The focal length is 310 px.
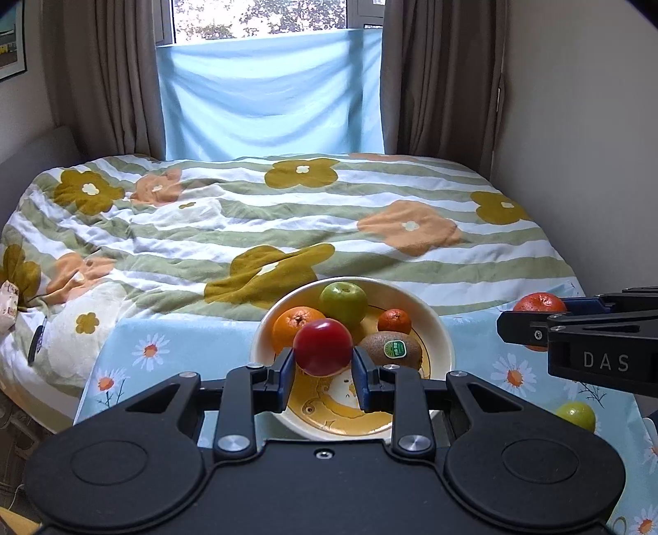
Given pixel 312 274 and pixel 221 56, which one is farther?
pixel 221 56

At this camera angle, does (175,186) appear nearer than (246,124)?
Yes

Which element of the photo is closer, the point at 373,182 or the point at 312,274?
the point at 312,274

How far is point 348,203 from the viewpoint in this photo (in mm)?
920

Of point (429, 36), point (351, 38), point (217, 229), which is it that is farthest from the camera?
point (351, 38)

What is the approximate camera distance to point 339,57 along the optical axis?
45.45 inches

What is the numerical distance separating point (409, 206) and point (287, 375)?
0.863 meters

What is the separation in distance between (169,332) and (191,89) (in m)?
1.412

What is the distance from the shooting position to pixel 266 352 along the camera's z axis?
0.976 ft

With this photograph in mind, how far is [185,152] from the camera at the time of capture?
1418 millimetres

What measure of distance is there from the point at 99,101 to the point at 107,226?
768 mm

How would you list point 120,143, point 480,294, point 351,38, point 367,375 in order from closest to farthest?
point 367,375 → point 480,294 → point 351,38 → point 120,143

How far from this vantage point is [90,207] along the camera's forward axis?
859 millimetres

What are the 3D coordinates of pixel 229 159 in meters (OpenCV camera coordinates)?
(-0.492, -0.656, 1.450)

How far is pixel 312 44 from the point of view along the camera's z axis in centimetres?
110.2

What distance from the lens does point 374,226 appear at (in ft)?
2.701

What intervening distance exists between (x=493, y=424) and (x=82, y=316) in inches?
31.83

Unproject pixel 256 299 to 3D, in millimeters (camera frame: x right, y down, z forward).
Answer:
(-140, 29, 628)

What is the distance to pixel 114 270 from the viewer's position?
0.733 m

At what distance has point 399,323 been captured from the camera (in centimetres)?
31.2

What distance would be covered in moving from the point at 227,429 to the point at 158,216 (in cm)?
103.1

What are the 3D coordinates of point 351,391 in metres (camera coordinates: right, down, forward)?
(0.026, 0.104, 0.286)

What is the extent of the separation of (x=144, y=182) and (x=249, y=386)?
1304 mm
